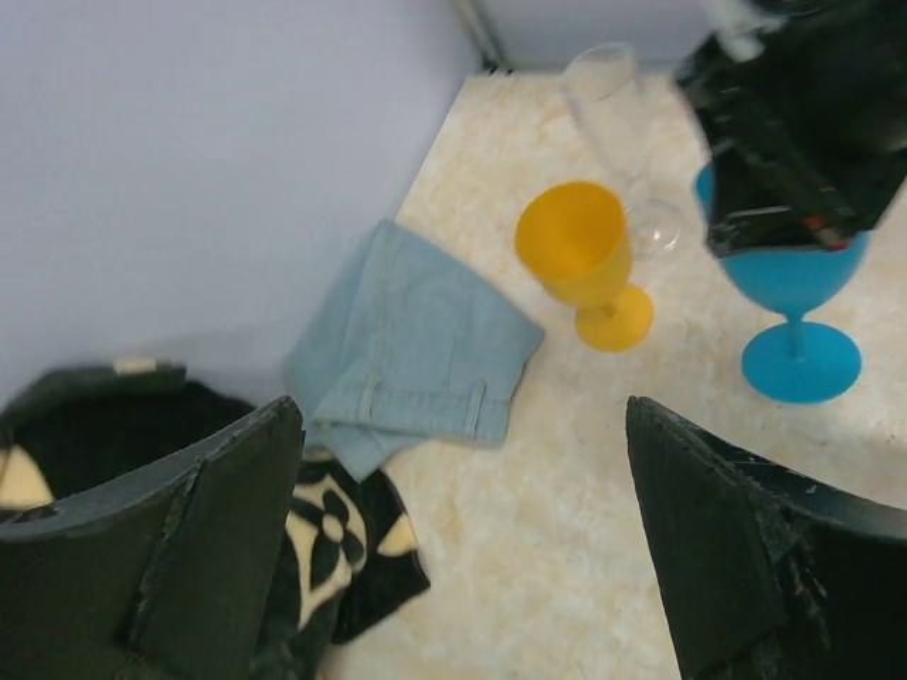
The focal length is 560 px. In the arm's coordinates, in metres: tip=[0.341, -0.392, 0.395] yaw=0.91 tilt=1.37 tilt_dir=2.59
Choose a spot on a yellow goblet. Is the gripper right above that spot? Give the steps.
Yellow goblet: at (574, 248)
Spot straight below the gripper: (680, 555)
Offset right in the image ~ -0.032 m
Offset up in the image ~ 0.238 m
Image right, in the arm's axes = (cos(yaw), sin(yaw)) = (cos(0.91), sin(0.91)) = (0.614, 0.790)
Image up, in the arm's axes = (-sin(yaw), cos(yaw)) = (-0.790, 0.614)
Move = offset right * image right + offset up * image up = -0.032 * (0.614, 0.790) + 0.238 * (-0.790, 0.614) = (-0.208, 0.121) m
Goal = tip + move = (0.341, -0.392) + (-0.208, 0.121) = (0.133, -0.271) m
Distance to move = sqrt((-0.208)**2 + 0.121**2) = 0.241 m
Lined up (within 0.02 m)? 0.241 >= 0.02, so no
